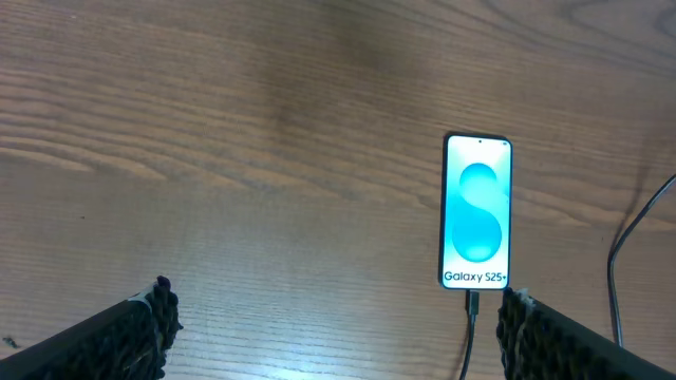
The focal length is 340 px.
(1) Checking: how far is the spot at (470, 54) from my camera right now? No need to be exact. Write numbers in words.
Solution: thirty-seven centimetres
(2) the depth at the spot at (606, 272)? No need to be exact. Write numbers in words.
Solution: thirty-eight centimetres
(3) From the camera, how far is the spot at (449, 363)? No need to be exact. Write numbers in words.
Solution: thirty-four centimetres
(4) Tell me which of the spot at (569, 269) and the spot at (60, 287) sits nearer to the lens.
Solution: the spot at (60, 287)
